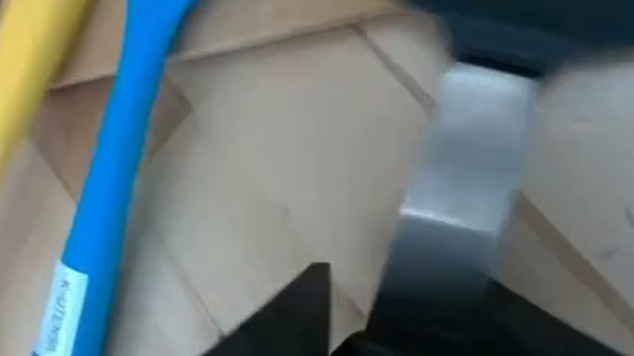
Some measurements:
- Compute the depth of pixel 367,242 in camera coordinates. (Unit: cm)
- 10.8 cm
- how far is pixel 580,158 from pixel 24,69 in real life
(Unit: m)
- 0.125 m
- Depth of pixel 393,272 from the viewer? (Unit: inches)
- 3.3 in
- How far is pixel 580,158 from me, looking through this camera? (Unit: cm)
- 9.2 cm
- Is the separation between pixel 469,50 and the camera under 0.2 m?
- Yes
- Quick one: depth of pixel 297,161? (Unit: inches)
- 4.5 in
